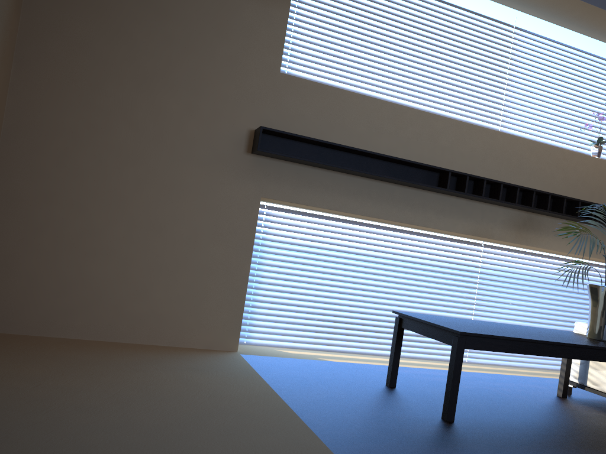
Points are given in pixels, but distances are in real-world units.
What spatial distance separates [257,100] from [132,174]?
4.13 ft

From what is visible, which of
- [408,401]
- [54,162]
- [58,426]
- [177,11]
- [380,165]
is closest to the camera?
[58,426]

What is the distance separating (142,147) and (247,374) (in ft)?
6.70

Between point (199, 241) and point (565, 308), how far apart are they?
15.0 ft

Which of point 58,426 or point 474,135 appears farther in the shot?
point 474,135

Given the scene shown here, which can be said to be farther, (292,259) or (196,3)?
(292,259)

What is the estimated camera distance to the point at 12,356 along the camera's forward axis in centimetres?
345

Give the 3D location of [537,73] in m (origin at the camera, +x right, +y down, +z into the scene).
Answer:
(2.73, -1.96, 6.12)

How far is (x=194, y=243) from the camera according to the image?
4.52 m

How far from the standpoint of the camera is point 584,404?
467 centimetres

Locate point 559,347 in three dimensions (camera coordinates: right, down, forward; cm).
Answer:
(184, 77, 377)

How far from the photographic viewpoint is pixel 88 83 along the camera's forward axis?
4197mm

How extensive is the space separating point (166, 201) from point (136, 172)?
0.33 meters

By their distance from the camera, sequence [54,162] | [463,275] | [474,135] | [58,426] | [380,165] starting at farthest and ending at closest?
[463,275], [474,135], [380,165], [54,162], [58,426]

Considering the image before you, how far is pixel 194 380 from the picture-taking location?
3.54 metres

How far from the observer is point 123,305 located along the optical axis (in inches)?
171

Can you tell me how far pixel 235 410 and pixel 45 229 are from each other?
2239 mm

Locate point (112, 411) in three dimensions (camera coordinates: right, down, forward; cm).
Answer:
(-99, 89, 273)

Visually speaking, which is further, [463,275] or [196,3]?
[463,275]

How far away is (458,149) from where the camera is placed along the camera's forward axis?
538 cm

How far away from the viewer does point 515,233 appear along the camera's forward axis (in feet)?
18.6

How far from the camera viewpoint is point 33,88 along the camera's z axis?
4068 millimetres

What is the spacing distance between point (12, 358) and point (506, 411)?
3511 millimetres
